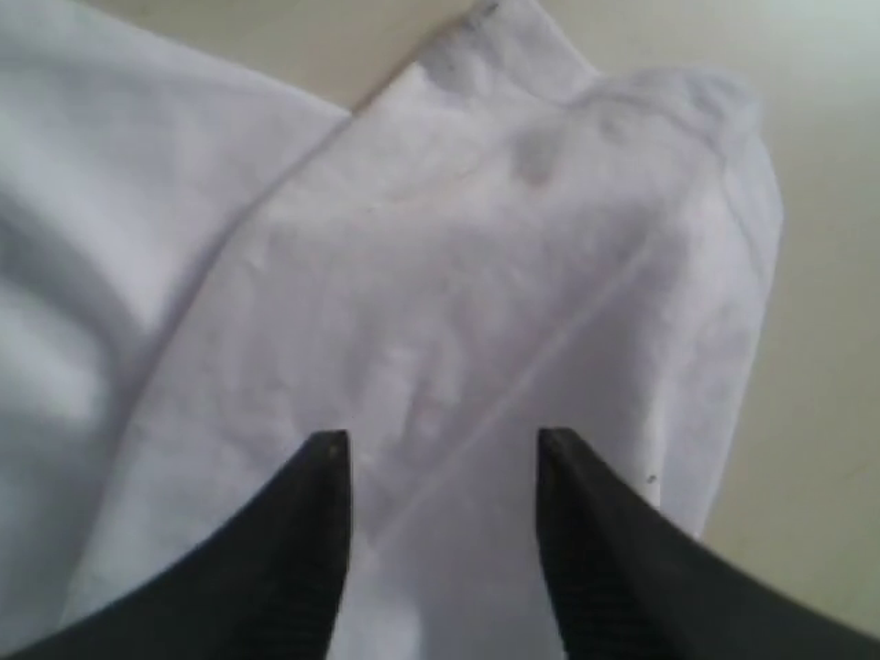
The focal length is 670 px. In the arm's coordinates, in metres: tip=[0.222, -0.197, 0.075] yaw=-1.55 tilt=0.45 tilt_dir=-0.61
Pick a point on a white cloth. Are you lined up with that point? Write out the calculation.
White cloth: pixel (530, 246)
Where the gripper would land: (366, 406)
Error right in the image: about 0.053 m
Error up in the image: about 0.049 m
Image right, in the arm's axes = (cos(yaw), sin(yaw)) = (cos(-1.55), sin(-1.55)) = (0.021, -1.000)
Image up, in the arm's axes = (-sin(yaw), cos(yaw)) = (1.000, 0.021)
Move = error right * image right + error up * image up = 0.053 * (0.021, -1.000) + 0.049 * (1.000, 0.021) = (0.050, -0.052) m
New position = tip + move = (0.222, -0.197) + (0.050, -0.052) = (0.272, -0.249) m
Distance to move = sqrt(0.050^2 + (-0.052)^2) = 0.072 m
Lined up (within 0.02 m)? 0.072 >= 0.02, so no
